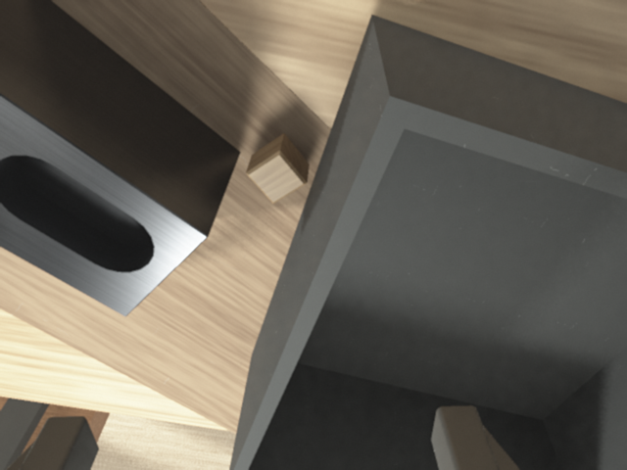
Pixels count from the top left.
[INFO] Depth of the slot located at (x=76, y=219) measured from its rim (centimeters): 1.5 centimetres
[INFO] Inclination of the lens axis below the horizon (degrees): 53°
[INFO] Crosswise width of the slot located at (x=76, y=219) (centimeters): 2.9 centimetres
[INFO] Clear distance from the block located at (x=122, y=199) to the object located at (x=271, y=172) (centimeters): 0.5 centimetres
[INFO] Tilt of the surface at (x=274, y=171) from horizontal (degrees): 0°
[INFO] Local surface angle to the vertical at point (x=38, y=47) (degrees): 0°
